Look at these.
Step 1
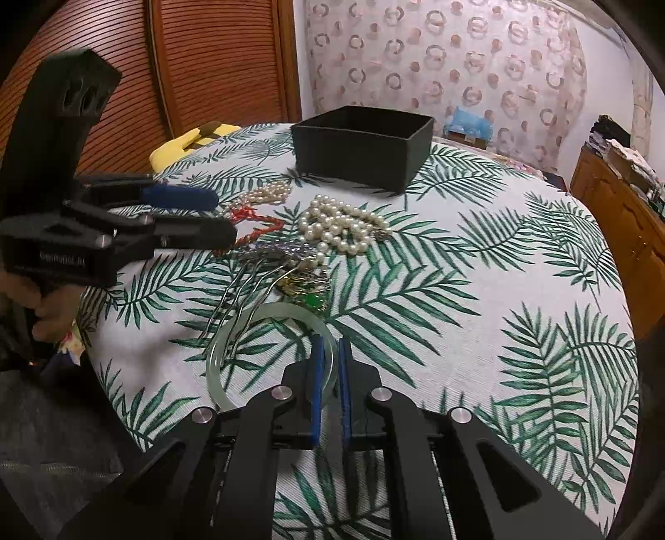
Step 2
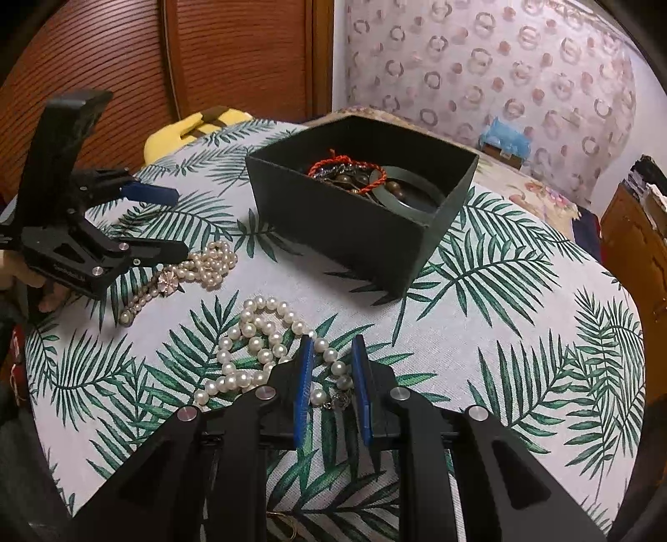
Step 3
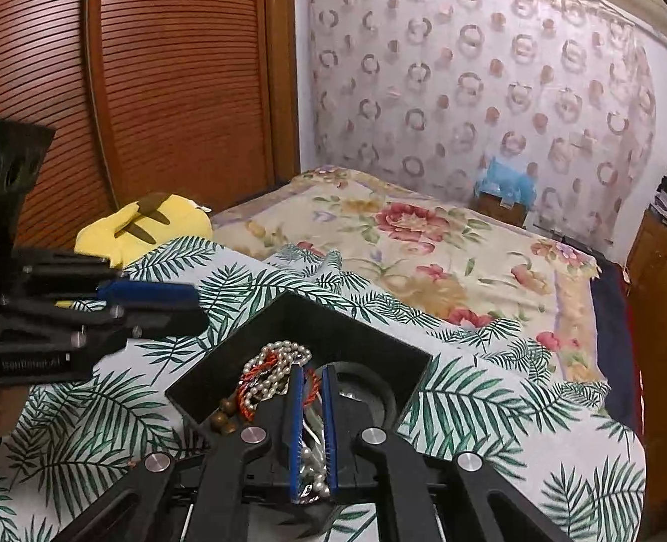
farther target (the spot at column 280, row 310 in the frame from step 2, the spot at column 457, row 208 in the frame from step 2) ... the spot at column 457, row 208 in the frame from step 2
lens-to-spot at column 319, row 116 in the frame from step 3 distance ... 207.5 centimeters
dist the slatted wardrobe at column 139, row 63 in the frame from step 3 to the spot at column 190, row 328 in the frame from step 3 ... 94.6 centimeters
